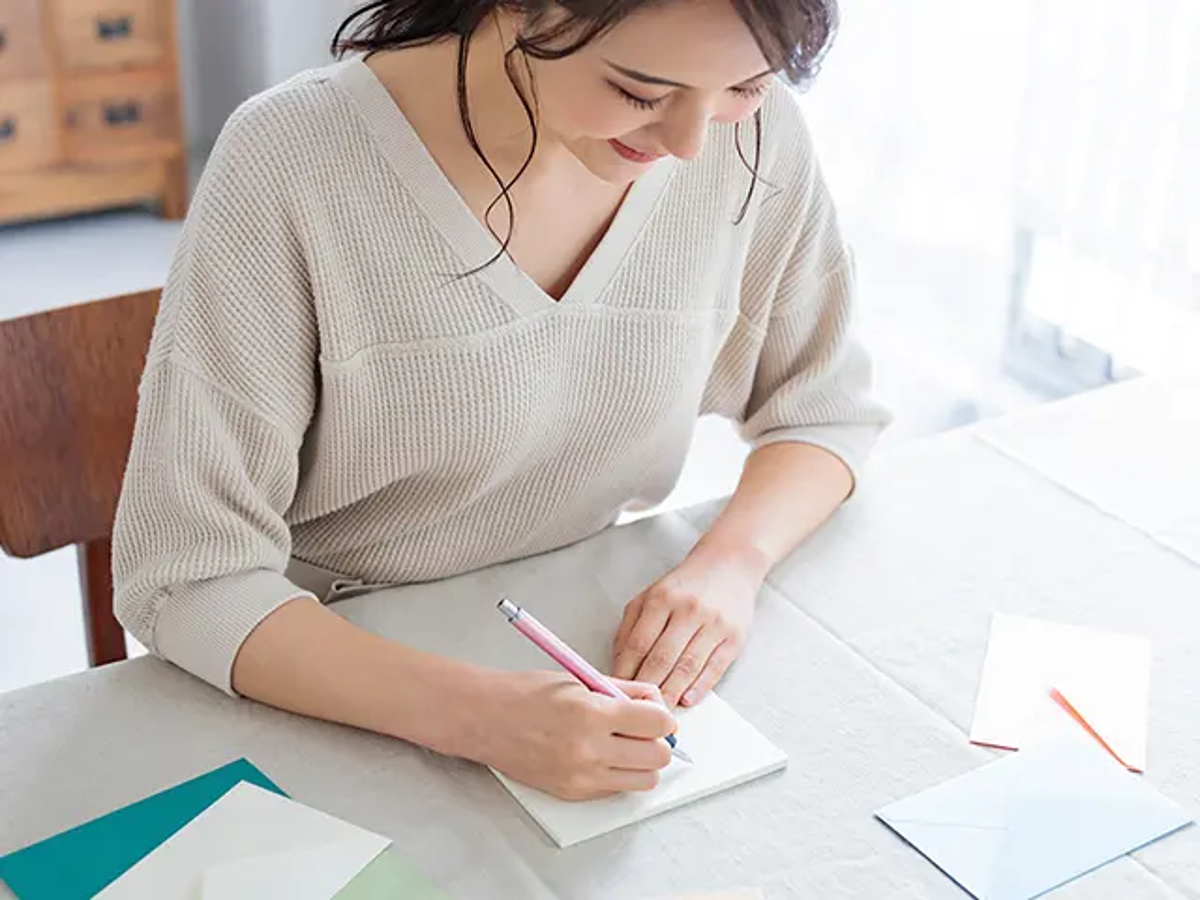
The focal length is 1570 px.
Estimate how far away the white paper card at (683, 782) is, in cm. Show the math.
Edges: (525, 811), (757, 730)
Actual size ≈ 15.2 cm
Size in pixels = √((757 - 525)² + (811 - 730)²) = 246 px
Distance = focal length · actual size / size in pixels = 1570 · 15.2 / 246 = 97.0 cm
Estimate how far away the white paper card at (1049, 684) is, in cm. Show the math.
Edges: (980, 674), (1149, 704)
Actual size ≈ 11.8 cm
Size in pixels = √((1149 - 980)² + (704 - 674)²) = 172 px
Distance = focal length · actual size / size in pixels = 1570 · 11.8 / 172 = 107.7 cm
